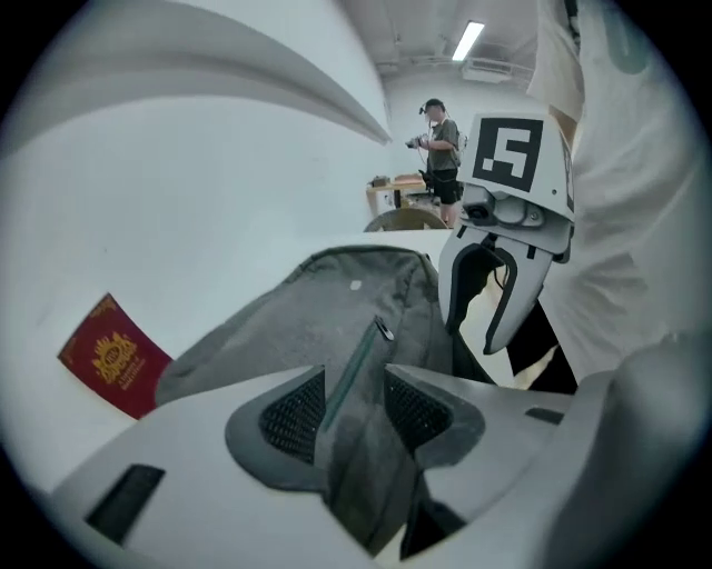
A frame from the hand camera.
Point 279,387 to point 476,167, how far (centimetres)? No need to be exact.

Approx. 20 cm

Tell me which of point 432,225 and point 218,236 sits nearer to the lens.

Point 218,236

From where the camera sits, does point 476,167 lie nearer than point 359,132? Write 1 for yes and 0 for no.

1

What's the camera depth reading for point 279,387 (centimetres)? No need to be exact.

Approx. 8 cm

How far does the camera sit from point 316,373 (centimetres)? No need to be exact.

Approx. 10 cm

What distance is point 376,179 from the camera at (centimetres)? No need to be exact.

Approx. 164 cm

